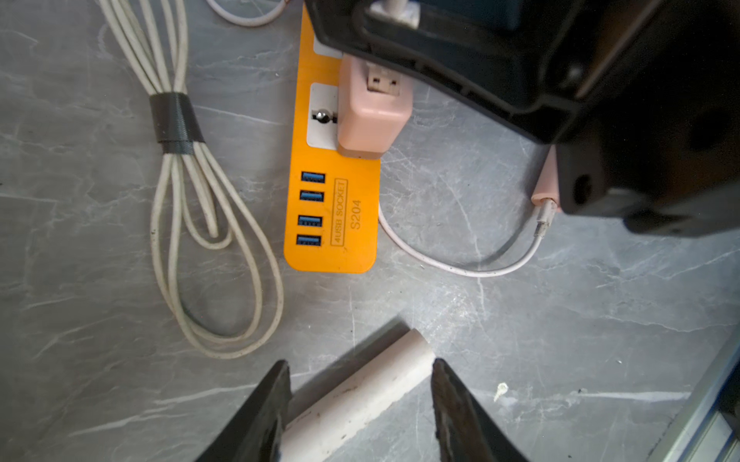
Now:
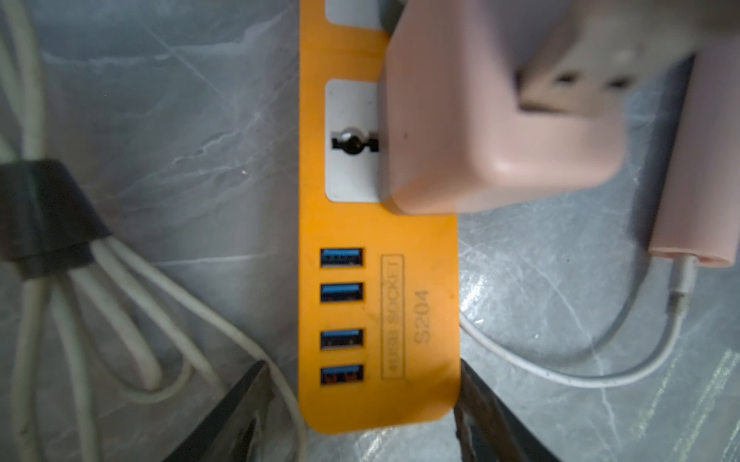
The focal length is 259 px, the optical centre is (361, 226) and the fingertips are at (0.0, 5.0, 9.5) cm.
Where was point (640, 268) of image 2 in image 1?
[526, 212]
